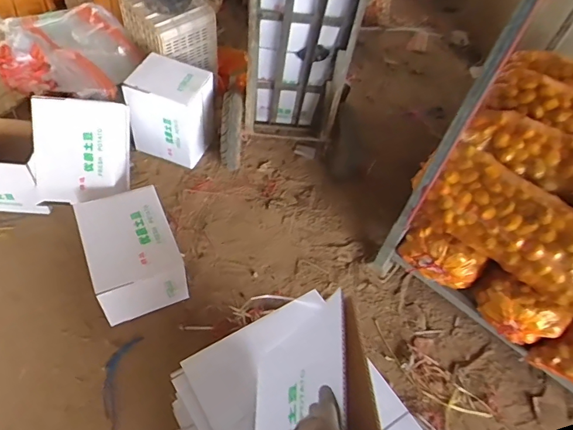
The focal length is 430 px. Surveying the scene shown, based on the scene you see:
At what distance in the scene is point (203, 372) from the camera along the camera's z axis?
1.01m

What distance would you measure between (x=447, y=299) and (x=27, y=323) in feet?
4.61

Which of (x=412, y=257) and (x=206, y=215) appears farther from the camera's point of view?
(x=206, y=215)

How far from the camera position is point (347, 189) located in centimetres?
185.5

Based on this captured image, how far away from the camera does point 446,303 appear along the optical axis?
1.51m

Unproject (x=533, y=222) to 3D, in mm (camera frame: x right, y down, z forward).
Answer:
(651, 21, 1156)

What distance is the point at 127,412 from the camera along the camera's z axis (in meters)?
1.33

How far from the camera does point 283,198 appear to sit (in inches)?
69.64

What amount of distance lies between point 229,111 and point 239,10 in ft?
3.60

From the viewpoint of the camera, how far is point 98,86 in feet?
5.53

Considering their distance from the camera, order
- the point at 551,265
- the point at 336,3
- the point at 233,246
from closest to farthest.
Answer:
the point at 551,265
the point at 336,3
the point at 233,246

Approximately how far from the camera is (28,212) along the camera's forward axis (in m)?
1.61

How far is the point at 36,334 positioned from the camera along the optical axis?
4.583 feet

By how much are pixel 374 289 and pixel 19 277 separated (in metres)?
1.25

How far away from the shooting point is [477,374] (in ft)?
4.64

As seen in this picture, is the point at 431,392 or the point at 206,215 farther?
the point at 206,215

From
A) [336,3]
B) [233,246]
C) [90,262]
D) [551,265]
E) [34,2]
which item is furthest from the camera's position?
[34,2]

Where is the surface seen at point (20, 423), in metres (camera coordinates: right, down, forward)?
(-0.782, 0.614, 1.263)

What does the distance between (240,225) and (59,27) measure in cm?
120.2

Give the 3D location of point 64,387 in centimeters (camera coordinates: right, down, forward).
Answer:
(-68.5, 53.2, 132.6)

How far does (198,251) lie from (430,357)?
0.89 metres

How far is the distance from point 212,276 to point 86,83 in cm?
90.6

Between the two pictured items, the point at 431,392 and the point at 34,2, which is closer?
the point at 431,392
